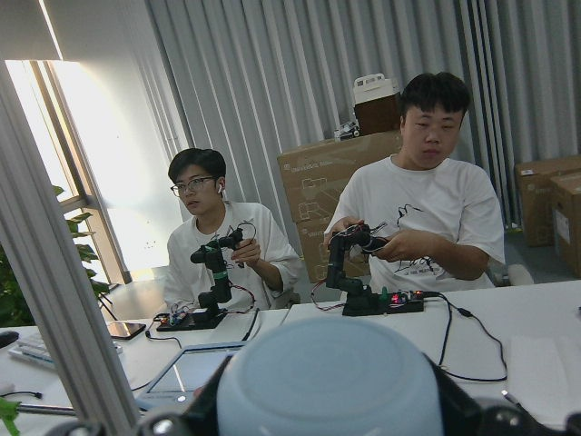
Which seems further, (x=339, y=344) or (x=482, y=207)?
(x=482, y=207)

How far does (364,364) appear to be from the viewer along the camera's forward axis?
0.12 metres

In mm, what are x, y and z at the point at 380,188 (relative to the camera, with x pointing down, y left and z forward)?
(-102, -305, 1456)

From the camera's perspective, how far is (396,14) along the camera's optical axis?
2.88 meters

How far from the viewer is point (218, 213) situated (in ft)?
5.25

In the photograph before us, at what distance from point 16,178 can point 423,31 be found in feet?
9.91

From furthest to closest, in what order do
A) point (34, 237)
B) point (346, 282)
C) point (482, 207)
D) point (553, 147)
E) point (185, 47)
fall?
point (185, 47)
point (553, 147)
point (482, 207)
point (346, 282)
point (34, 237)

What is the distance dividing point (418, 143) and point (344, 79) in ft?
6.51

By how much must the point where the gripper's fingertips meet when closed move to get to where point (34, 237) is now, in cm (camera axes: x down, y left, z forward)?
(-3.9, 25.4, 23.6)

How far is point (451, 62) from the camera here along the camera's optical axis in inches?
114.48

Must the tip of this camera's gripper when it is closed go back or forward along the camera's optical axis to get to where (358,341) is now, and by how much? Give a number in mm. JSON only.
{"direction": "back", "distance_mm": 34}

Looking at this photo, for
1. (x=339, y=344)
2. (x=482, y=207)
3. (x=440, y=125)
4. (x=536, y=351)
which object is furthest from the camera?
(x=482, y=207)

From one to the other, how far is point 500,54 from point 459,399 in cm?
321.5

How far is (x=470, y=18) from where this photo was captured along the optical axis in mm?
2782

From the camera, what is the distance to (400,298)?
1.04 meters

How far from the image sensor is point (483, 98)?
9.569ft

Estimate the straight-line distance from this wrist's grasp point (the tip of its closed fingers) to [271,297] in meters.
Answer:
1.37

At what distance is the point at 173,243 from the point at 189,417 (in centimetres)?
152.0

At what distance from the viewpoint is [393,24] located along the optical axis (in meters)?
2.92

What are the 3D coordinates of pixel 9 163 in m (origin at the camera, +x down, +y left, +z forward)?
(-0.049, 0.254, 0.378)

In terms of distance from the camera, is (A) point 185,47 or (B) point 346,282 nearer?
(B) point 346,282

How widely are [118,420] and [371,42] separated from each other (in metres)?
3.02

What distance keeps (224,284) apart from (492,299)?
2.234 ft

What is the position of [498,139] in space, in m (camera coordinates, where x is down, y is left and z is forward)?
(-0.552, -1.448, 2.961)

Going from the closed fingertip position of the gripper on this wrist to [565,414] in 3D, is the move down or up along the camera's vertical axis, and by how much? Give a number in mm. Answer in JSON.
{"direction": "down", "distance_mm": 235}

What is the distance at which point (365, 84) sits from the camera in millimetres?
2741

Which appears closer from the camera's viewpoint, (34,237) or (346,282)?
(34,237)
